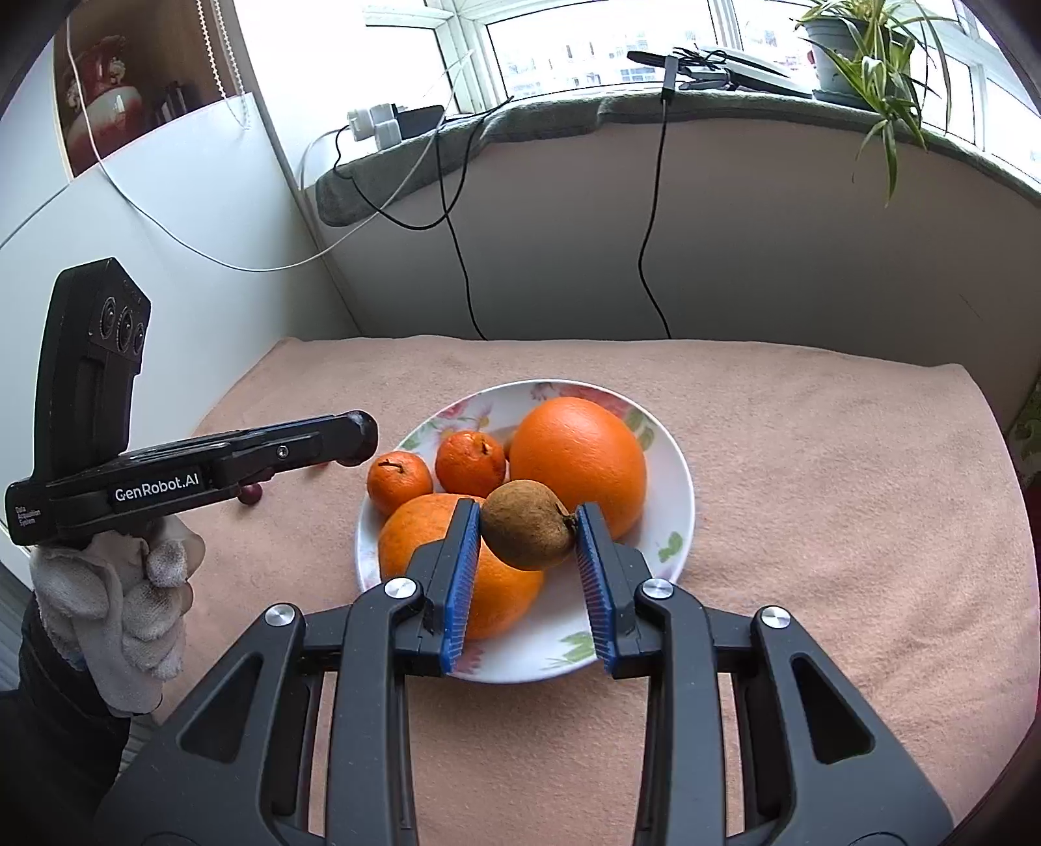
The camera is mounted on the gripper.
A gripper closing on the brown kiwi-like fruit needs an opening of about 2.9 cm.
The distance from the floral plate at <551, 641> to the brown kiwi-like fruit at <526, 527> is 7.7 cm.
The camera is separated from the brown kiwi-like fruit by 10.9 cm.
